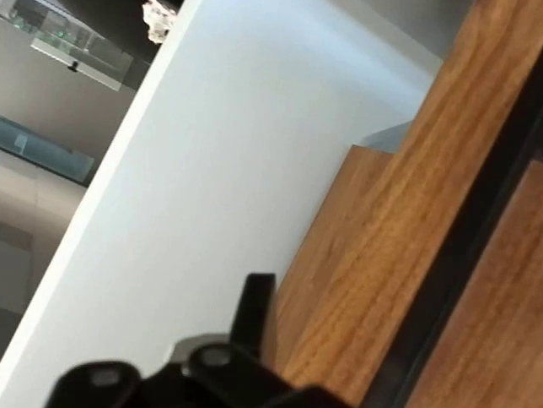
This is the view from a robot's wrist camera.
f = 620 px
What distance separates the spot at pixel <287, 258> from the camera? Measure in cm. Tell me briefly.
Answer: Around 99.3 centimeters.
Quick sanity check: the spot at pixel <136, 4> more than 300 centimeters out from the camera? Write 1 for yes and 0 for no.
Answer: 1
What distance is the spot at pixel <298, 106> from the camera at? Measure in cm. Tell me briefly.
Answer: The spot at pixel <298, 106> sits about 95.5 centimeters away.
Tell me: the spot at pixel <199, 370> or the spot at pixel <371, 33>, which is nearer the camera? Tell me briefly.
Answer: The spot at pixel <199, 370> is the nearer one.
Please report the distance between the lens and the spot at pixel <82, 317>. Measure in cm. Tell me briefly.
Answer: Looks like 93.3 centimeters.
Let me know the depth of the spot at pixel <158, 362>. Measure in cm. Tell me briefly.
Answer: Looks like 97.4 centimeters.
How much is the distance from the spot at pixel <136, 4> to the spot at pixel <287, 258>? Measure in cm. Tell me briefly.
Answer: Estimated: 476.4 centimeters.
